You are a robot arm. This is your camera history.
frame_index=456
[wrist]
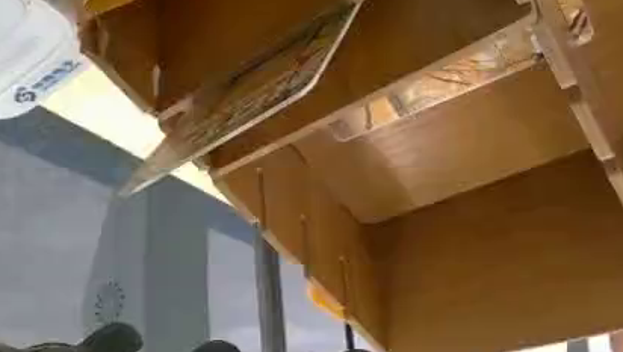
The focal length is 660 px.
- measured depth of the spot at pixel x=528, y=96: 0.231 meters
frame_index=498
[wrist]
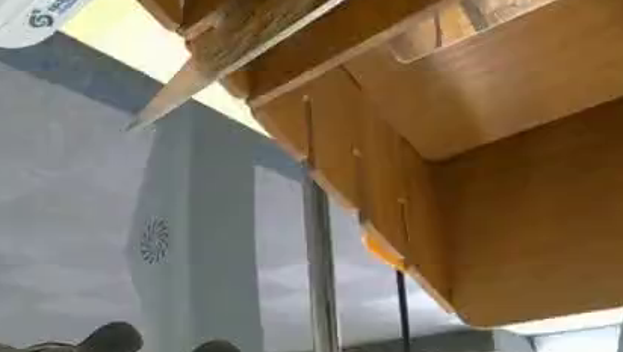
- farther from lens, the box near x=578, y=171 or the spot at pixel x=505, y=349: the spot at pixel x=505, y=349
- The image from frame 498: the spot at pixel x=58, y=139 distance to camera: 1.905 meters
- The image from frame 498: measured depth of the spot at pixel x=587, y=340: 5.375 meters
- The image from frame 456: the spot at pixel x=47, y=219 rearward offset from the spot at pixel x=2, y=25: 1.792 meters
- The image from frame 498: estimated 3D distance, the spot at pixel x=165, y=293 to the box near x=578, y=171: 1.096 meters
